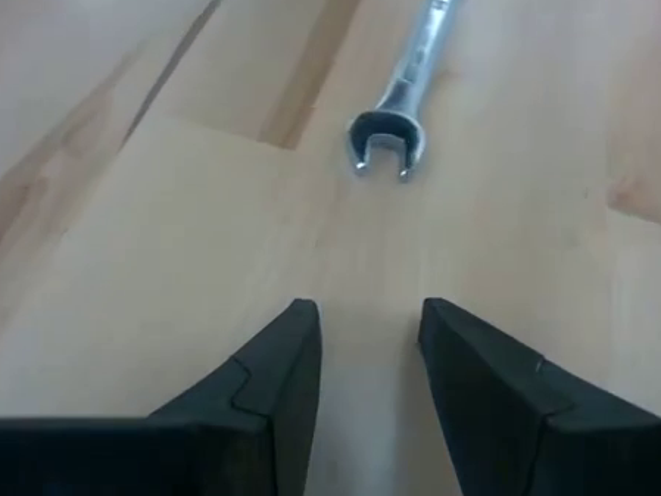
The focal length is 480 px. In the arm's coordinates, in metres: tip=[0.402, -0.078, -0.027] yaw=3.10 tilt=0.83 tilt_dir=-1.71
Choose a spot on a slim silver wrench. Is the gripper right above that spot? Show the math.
Slim silver wrench: pixel (386, 127)
Spot straight below the gripper: (370, 324)
Offset right in the image ≈ 0.005 m
Offset up in the image ≈ 0.054 m
Image right, in the arm's axes = (cos(yaw), sin(yaw)) = (cos(3.10), sin(3.10)) = (-0.999, 0.042)
Image up, in the arm's axes = (-sin(yaw), cos(yaw)) = (-0.042, -0.999)
Move = offset right × image right + offset up × image up = 0.005 × (-0.999, 0.042) + 0.054 × (-0.042, -0.999) = (-0.007, -0.054) m
Goal = tip + move = (0.402, -0.078) + (-0.007, -0.054) = (0.395, -0.132) m
Length of the move = √((-0.007)² + (-0.054)²) = 0.054 m
Lined up (within 0.02 m)? 0.054 ≥ 0.02, so no
